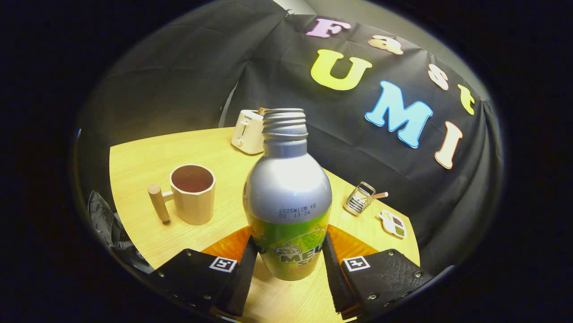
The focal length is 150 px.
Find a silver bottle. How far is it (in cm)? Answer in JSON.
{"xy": [286, 197], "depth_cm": 7.9}
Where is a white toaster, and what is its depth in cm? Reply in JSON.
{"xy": [248, 131], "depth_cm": 56.1}
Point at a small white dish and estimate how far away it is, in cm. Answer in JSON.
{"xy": [392, 223], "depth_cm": 43.3}
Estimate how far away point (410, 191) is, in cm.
58.4
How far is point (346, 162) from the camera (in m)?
0.726
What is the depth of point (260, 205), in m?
0.082
